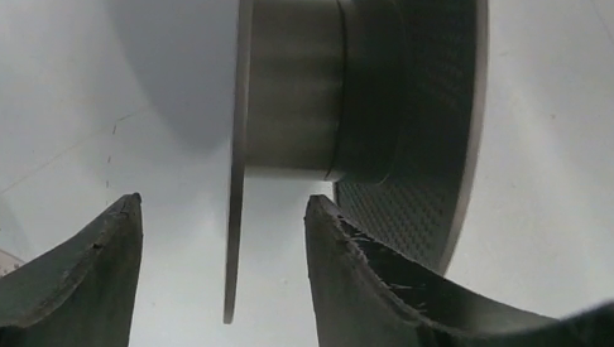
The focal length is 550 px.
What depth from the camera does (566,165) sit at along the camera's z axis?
0.37 m

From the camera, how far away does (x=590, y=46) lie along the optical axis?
1.186 ft

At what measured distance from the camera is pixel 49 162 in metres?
0.33

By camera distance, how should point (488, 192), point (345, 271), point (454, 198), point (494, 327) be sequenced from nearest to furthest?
point (494, 327)
point (345, 271)
point (454, 198)
point (488, 192)

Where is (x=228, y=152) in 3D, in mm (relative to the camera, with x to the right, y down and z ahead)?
(-50, -14, 340)

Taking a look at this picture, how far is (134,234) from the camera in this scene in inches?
5.17

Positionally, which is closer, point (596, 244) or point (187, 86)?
point (187, 86)

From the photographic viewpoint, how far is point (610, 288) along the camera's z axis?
1.267ft

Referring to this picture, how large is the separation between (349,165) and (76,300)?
0.577 ft

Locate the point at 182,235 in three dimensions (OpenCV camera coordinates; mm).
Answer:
(-80, 39, 343)

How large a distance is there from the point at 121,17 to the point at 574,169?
30.2cm

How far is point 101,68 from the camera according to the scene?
32.2 centimetres

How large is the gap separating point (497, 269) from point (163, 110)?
0.777ft

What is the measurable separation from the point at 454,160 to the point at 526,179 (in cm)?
21.6

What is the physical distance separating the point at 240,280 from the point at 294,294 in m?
0.04

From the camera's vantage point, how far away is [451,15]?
0.572ft

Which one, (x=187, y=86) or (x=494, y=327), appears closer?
(x=494, y=327)

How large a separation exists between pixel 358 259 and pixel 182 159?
0.832ft

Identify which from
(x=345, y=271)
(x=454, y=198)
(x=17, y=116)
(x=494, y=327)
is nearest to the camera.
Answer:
(x=494, y=327)

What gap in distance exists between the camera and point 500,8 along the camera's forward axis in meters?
0.35

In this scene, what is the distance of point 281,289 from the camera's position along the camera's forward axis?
1.171ft

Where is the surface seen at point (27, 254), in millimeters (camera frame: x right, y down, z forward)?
(-179, 53, 331)

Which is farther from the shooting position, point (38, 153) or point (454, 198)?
point (38, 153)
